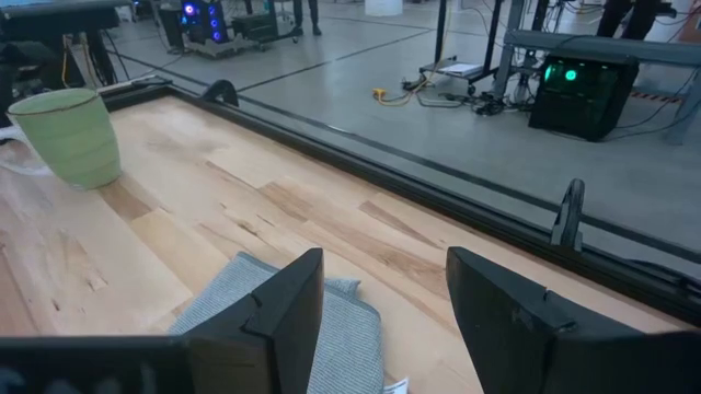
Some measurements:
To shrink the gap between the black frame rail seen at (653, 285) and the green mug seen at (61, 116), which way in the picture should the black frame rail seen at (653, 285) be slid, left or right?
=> left
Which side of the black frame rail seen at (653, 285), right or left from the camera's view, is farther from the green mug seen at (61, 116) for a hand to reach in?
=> right
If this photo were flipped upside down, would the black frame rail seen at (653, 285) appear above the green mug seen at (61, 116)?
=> yes
